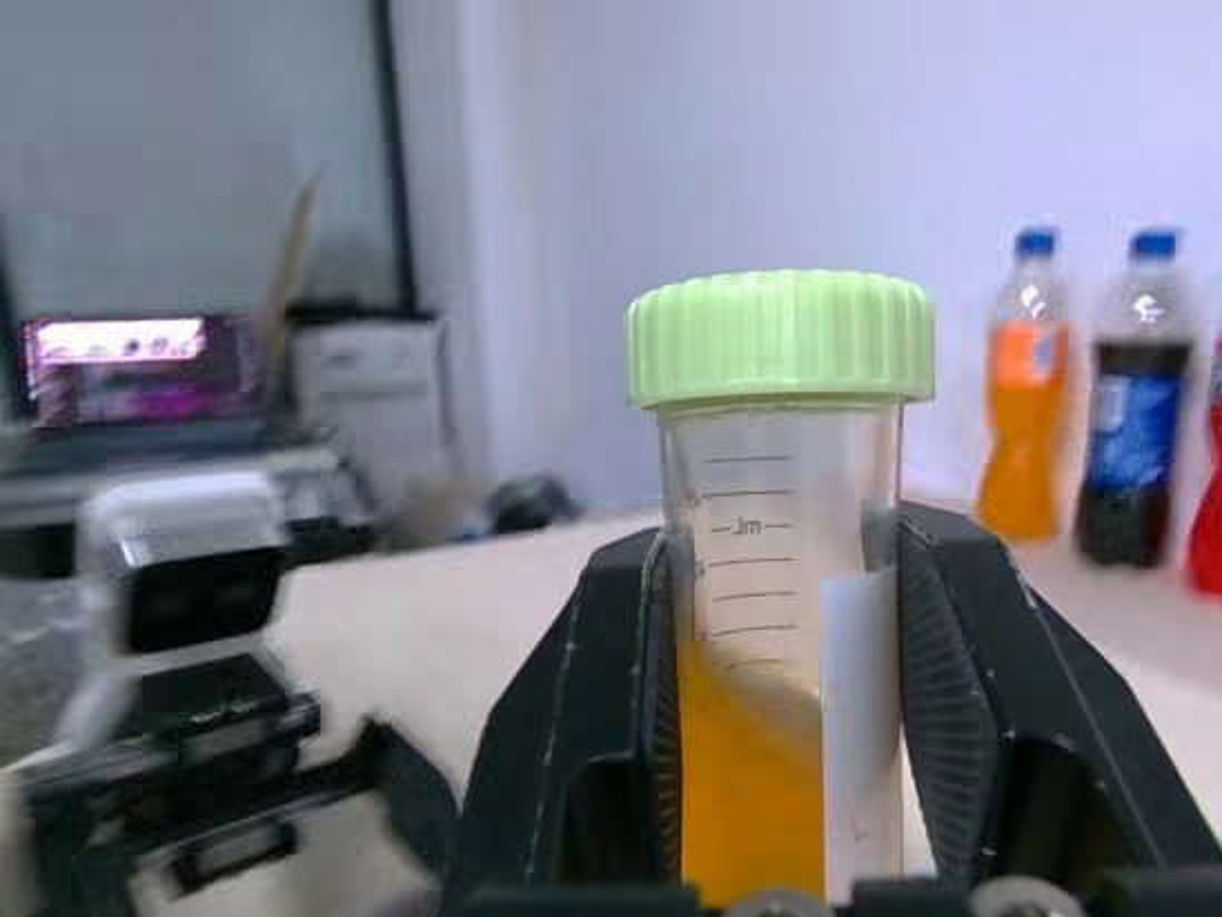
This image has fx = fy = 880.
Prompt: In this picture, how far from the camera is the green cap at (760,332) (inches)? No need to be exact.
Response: 3

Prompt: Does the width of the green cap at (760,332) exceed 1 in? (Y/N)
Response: N

